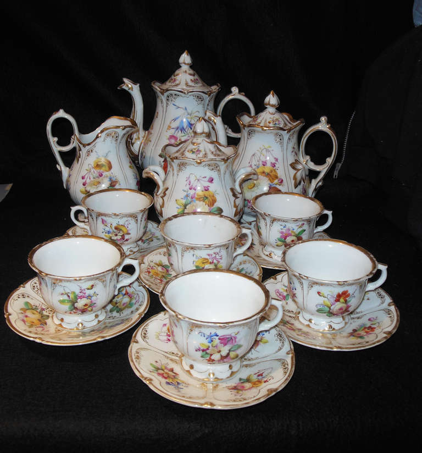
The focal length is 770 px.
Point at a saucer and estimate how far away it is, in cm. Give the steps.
Position in the image: (202, 393)
Edge pixels: (129, 360), (291, 375)
Apparent size = √((291 − 129)² + (375 − 360)²) = 163 px
Actual size ≈ 15.7 cm
Distance = focal length × actual size / apparent size = 770 × 15.7 / 163 = 74.2 cm
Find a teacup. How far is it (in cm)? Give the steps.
Position in the image: (216, 319)
Edge pixels: (195, 376), (232, 271)
Apparent size = √((232 − 195)² + (376 − 271)²) = 111 px
Actual size ≈ 10.9 cm
Distance = focal length × actual size / apparent size = 770 × 10.9 / 111 = 75.6 cm
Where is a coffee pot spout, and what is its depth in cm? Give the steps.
Position in the image: (134, 116)
Edge pixels: (131, 81), (137, 159)
Apparent size = √((137 − 131)² + (159 − 81)²) = 78 px
Actual size ≈ 11.0 cm
Distance = focal length × actual size / apparent size = 770 × 11.0 / 78 = 108.6 cm
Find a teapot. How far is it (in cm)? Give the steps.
Position in the image: (173, 112)
Edge pixels: (132, 146), (217, 83)
Apparent size = √((217 − 132)² + (146 − 83)²) = 106 px
Actual size ≈ 14.4 cm
Distance = focal length × actual size / apparent size = 770 × 14.4 / 106 = 104.6 cm
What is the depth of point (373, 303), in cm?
85.5
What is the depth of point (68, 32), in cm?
116.4
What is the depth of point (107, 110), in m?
1.23
